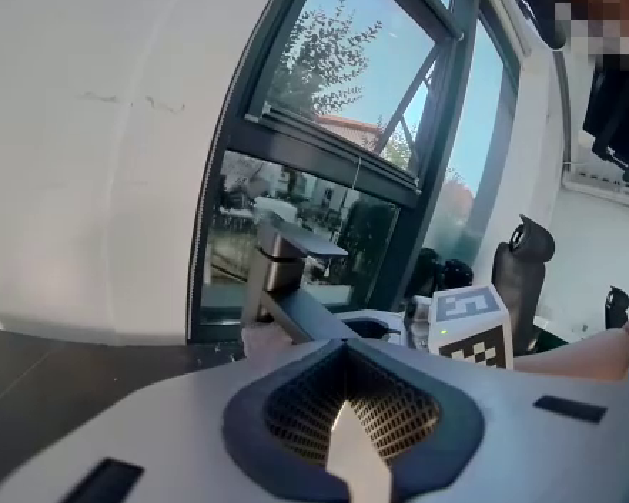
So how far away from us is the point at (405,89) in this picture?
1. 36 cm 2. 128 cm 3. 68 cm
3. 68 cm
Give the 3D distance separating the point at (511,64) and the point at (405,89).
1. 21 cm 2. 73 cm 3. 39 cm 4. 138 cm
4. 138 cm
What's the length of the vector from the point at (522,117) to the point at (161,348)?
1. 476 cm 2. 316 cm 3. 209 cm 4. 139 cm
3. 209 cm
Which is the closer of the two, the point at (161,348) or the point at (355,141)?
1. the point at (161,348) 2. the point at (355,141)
1. the point at (161,348)
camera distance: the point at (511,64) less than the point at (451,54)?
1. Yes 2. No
2. No
